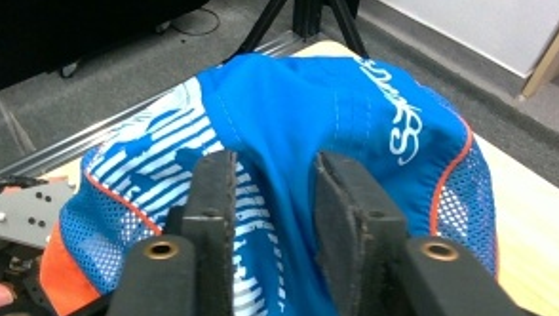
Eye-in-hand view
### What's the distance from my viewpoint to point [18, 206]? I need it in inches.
10.6

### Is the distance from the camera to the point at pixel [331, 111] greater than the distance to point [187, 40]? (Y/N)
N

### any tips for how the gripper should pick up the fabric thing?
pinch a raised fold and lift gently

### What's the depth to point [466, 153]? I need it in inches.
5.8

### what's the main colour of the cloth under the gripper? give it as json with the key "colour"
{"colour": "blue"}

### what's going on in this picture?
a dark two-fingered gripper is over a crumpled blue piece of fabric with white stripes, mesh panels and orange trim, lying on a light wooden surface.

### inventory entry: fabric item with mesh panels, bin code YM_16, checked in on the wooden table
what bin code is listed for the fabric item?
the bin code listed is YM_16.

